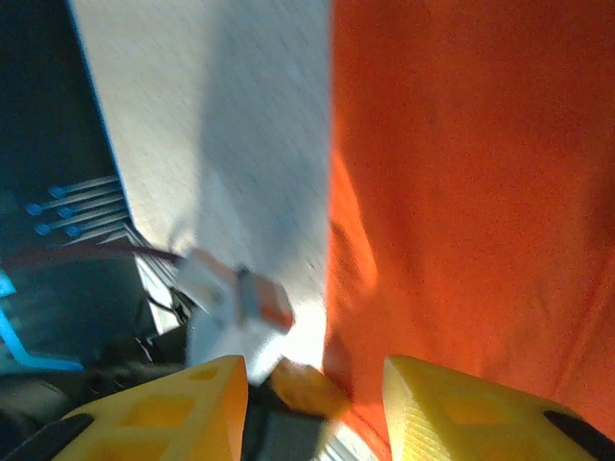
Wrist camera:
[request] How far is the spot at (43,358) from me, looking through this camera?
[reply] I'd estimate 69.3 cm.
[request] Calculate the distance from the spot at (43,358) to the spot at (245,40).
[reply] I get 74.1 cm.
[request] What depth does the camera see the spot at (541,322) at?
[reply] Somewhere near 13.4 cm.
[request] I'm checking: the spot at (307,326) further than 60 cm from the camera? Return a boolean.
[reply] false
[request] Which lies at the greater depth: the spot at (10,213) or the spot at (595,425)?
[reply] The spot at (10,213) sits farther back.
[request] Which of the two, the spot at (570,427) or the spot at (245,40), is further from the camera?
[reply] The spot at (245,40) is more distant.
